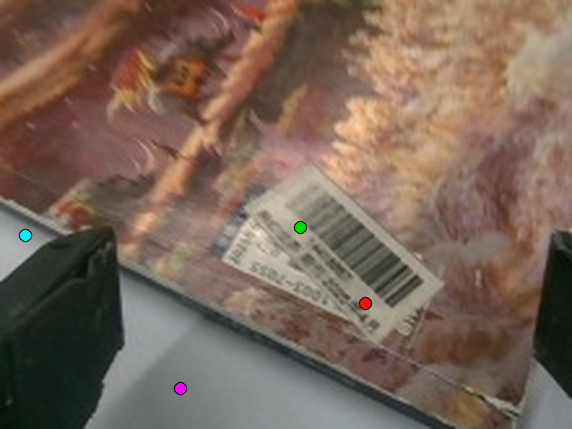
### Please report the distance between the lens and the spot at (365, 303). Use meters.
0.110 metres.

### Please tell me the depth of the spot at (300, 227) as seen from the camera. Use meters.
0.119 metres.

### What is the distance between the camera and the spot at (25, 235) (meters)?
0.124 metres.

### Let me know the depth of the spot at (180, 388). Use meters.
0.105 metres.

